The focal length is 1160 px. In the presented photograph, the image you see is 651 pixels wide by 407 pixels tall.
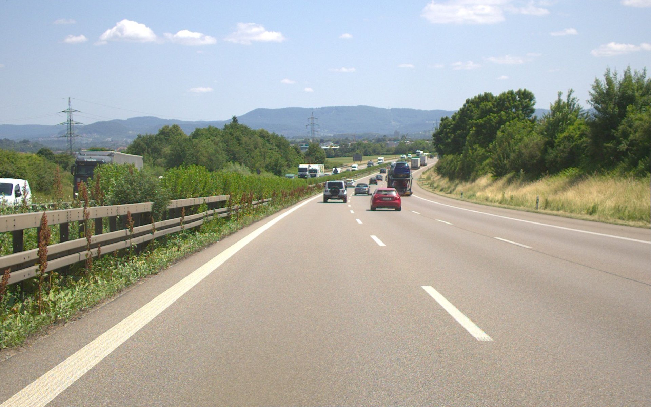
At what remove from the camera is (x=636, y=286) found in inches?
722

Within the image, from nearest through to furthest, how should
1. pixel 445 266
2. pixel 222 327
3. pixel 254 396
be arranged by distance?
pixel 254 396 < pixel 222 327 < pixel 445 266

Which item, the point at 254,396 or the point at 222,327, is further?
the point at 222,327

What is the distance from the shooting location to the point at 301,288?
681 inches

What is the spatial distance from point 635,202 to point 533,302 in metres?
46.5

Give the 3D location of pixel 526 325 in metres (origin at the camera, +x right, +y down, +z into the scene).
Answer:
(2.25, 1.39, 12.89)

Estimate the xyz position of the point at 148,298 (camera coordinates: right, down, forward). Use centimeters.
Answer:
(-235, 132, 1554)

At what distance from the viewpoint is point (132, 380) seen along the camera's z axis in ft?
30.0

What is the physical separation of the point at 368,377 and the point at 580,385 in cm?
167

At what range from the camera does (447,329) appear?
12484mm

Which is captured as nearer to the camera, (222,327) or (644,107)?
(222,327)

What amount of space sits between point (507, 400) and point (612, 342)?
3.68 m

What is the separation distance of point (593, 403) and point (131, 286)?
9.31 meters

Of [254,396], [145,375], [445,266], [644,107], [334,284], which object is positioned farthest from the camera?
[644,107]

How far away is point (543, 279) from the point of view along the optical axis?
1940 centimetres

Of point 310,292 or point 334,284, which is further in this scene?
point 334,284

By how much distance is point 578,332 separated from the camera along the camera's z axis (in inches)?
490

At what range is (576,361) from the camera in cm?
1029

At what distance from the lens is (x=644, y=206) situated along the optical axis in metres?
56.0

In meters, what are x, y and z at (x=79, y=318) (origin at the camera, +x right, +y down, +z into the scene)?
(-2.67, 1.30, 12.71)

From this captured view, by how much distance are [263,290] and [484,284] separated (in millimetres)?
3711

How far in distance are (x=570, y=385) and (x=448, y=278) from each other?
1015cm

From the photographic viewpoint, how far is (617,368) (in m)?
9.95
